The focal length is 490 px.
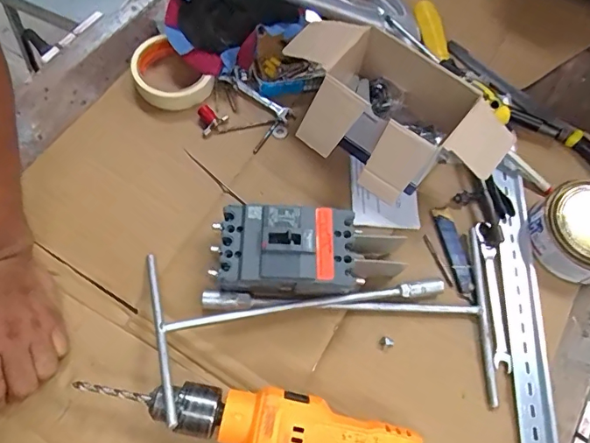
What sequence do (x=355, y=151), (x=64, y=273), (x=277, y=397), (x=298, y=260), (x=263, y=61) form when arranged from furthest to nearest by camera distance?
(x=263, y=61) → (x=355, y=151) → (x=64, y=273) → (x=298, y=260) → (x=277, y=397)

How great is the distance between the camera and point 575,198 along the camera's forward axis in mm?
513

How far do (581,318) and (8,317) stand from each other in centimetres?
56.3

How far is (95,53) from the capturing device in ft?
2.035

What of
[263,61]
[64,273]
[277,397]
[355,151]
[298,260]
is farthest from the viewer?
[263,61]

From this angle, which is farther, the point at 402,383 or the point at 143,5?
the point at 143,5

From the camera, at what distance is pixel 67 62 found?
61.0 cm

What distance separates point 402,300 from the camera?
0.493m

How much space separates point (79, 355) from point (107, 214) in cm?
14.7

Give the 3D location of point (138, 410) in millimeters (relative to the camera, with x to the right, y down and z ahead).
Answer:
(-140, 168, 438)

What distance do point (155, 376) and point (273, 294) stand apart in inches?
5.23

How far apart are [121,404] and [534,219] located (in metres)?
0.467

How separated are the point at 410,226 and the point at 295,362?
19.4 cm

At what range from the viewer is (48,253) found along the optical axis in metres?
0.500

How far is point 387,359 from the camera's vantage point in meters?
0.477

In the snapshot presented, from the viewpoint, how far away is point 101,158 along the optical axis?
54.9 cm

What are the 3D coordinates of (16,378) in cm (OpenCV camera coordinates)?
(-23.0, 13.0, 40.5)

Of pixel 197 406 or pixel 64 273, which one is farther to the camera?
pixel 64 273

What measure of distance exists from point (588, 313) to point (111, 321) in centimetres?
49.9

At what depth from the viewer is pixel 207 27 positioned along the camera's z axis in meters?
0.592

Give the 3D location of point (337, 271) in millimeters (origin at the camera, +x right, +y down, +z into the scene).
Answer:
(40, 47, 458)

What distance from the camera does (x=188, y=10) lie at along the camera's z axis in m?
0.594

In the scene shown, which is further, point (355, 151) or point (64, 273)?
point (355, 151)
